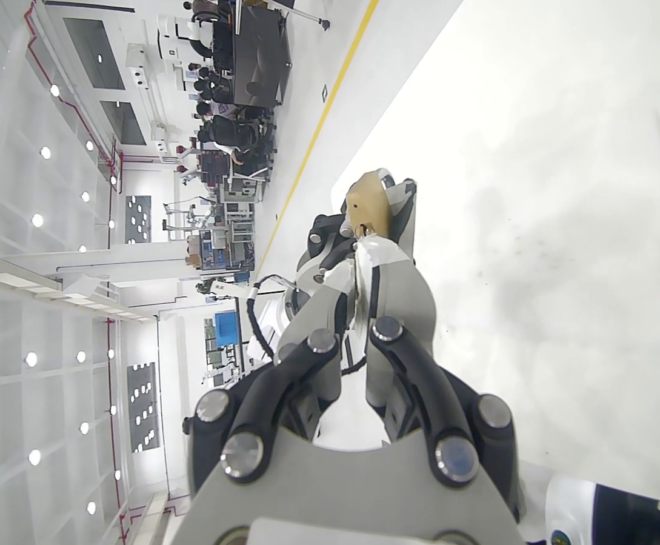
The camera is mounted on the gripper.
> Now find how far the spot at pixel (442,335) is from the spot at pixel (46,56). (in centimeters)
My estimate is 650.9 centimeters.
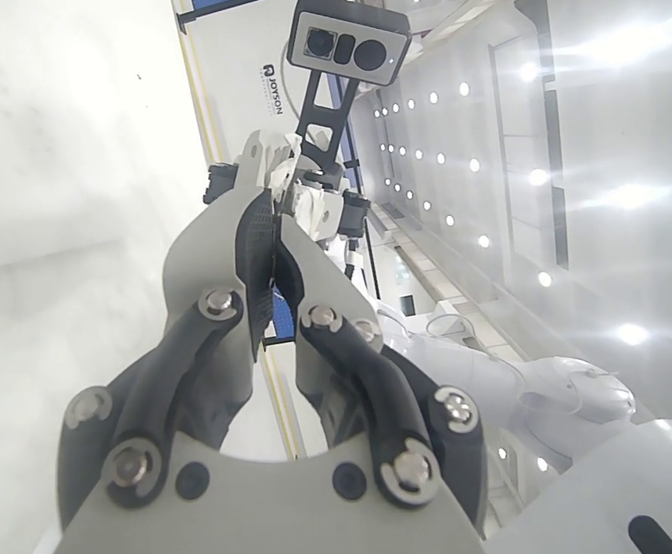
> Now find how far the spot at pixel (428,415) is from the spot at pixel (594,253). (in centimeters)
My estimate is 531.0 centimeters.
